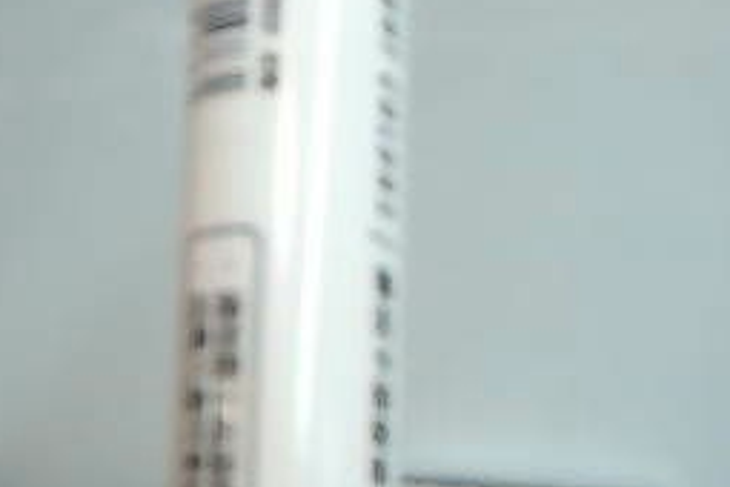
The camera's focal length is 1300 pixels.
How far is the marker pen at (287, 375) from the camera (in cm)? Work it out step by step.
Actual size ≈ 1.3 cm
Endpoints: (178, 371), (396, 379)
Apparent size = √((396 − 178)² + (379 − 371)²) = 218 px
Depth = focal length × actual size ÷ apparent size = 1300 × 1.3 ÷ 218 = 7.8 cm
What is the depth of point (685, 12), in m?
0.43
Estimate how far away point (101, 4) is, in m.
0.49
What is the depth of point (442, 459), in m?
0.56
